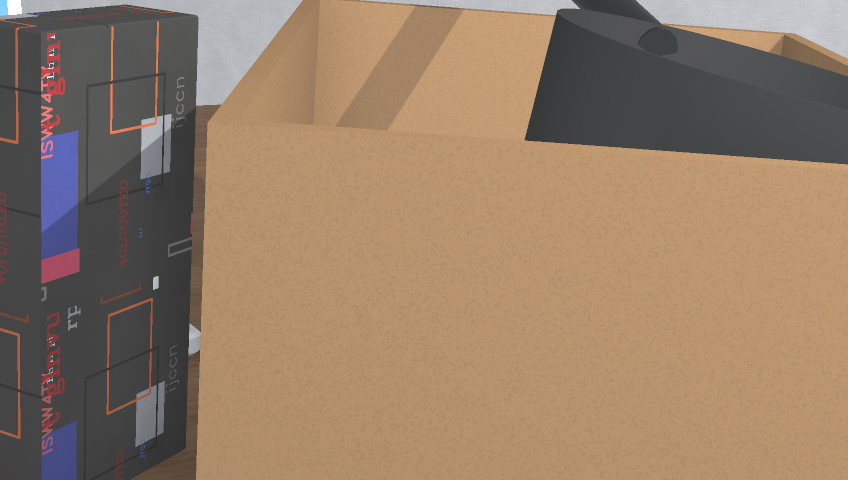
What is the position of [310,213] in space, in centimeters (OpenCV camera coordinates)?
(-3.7, -0.9, 44.3)

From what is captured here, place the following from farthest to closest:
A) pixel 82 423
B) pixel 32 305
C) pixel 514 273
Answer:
pixel 82 423 > pixel 32 305 > pixel 514 273

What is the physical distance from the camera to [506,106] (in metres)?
0.829

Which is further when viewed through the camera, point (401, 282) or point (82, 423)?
point (82, 423)

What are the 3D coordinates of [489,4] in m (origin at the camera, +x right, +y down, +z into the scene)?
(0.157, -0.565, 3.233)

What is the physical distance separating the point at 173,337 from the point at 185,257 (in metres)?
0.034

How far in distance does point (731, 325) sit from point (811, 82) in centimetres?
20.4

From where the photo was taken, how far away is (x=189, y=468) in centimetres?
57.4

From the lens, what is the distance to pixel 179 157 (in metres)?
0.546

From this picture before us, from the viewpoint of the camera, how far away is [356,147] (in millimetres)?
437

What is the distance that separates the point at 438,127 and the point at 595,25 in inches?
9.76

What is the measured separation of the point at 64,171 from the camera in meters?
0.487

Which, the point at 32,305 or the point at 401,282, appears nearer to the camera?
the point at 401,282

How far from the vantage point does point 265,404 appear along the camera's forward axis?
1.514 feet

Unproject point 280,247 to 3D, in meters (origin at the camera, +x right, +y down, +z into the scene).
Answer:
(-0.047, 0.002, 0.446)

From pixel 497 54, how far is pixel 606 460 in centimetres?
40.0

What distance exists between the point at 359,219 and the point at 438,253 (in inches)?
1.12

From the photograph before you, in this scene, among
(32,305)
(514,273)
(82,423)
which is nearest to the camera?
(514,273)

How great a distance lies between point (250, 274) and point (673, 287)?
141mm

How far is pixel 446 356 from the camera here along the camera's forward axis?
1.499 ft

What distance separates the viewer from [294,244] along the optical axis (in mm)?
446

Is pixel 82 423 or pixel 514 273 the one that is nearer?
pixel 514 273

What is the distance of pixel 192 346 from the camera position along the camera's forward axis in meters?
0.695
